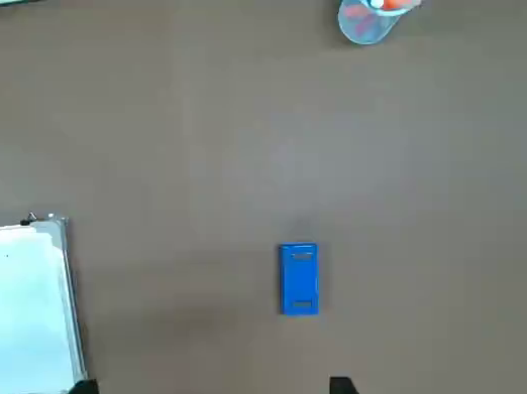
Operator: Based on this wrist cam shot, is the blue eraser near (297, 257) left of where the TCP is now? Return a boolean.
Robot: False
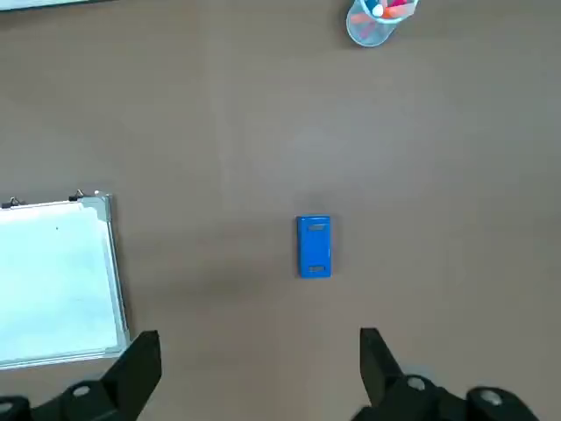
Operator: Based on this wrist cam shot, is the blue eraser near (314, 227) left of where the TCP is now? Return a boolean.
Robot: False
